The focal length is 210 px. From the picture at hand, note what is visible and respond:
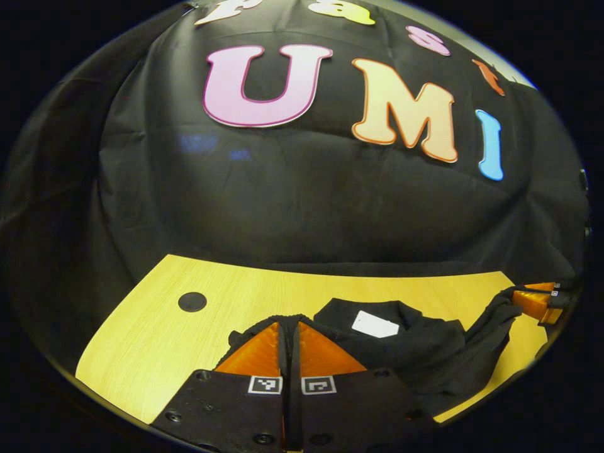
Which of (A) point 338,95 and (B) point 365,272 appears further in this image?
(B) point 365,272

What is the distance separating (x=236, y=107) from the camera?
0.360 meters

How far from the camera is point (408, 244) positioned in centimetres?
49.6

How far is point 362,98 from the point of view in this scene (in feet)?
1.153

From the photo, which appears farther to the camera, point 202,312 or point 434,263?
point 434,263

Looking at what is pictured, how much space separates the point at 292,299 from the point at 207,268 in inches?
7.33

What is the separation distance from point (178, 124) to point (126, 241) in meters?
0.429

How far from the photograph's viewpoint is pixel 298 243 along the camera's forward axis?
49.4 cm

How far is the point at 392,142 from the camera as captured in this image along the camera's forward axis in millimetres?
391

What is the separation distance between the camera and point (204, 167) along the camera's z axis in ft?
1.344

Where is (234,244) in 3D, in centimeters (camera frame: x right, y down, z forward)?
(-17.3, 5.2, 48.7)

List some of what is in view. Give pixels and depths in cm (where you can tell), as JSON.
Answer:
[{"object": "table", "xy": [160, 340], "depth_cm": 18.1}, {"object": "white tag", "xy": [375, 324], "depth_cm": 28.4}, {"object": "garment", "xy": [430, 352]}]

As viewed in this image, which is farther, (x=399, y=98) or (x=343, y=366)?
(x=399, y=98)

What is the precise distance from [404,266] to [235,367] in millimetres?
574

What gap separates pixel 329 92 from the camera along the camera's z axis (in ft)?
1.146

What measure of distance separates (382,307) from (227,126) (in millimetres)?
534

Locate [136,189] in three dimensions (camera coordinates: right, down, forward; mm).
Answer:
(-475, -126, 421)

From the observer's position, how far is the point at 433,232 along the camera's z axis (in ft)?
1.568
